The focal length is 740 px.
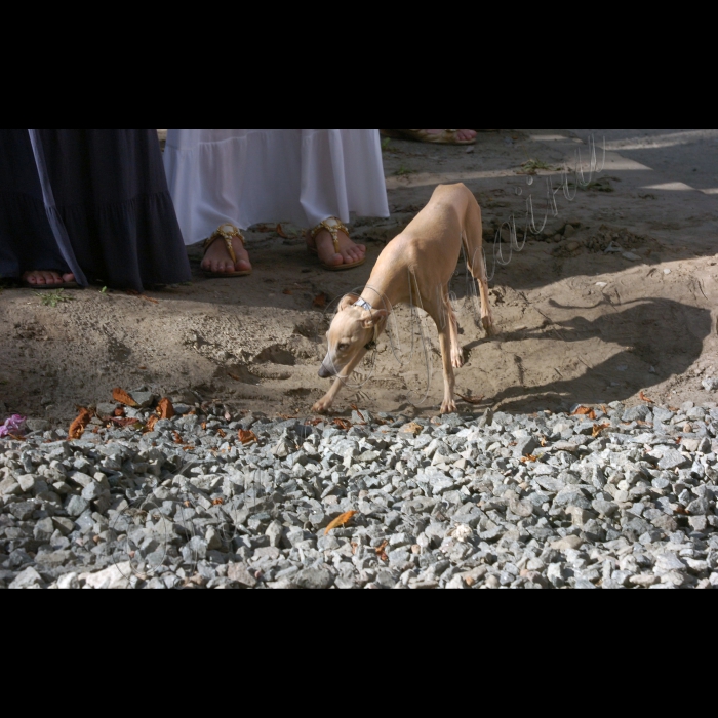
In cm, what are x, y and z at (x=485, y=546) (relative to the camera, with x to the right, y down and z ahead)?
(45, 67, 266)

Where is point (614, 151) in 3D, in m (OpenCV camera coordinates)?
(3.09, -2.50, 8.95)

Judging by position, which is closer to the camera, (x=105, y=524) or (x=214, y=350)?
(x=105, y=524)

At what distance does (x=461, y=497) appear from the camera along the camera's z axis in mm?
2984

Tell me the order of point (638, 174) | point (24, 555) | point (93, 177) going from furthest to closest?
point (638, 174) > point (93, 177) > point (24, 555)

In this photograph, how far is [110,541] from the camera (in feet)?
8.48

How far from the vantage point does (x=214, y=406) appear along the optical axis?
3.86 meters

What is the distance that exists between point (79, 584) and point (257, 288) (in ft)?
10.5

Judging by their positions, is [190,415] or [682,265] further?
[682,265]

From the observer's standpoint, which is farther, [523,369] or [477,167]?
[477,167]

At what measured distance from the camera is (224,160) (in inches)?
213

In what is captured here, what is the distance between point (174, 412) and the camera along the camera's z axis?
147 inches

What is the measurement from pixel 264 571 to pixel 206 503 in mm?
511

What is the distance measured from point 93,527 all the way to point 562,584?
1636mm

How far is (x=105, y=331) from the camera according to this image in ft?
13.7

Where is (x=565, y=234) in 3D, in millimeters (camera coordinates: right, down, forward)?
(1642, -990, 5898)

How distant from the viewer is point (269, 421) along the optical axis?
12.4 ft

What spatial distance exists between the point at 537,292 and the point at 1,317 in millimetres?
3477

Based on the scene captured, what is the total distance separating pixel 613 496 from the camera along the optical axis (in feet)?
9.89

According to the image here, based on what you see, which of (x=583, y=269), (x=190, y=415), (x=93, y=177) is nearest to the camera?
(x=190, y=415)

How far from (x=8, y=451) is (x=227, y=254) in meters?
2.67

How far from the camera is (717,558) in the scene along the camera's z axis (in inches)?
101

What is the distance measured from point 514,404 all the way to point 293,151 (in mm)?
2728
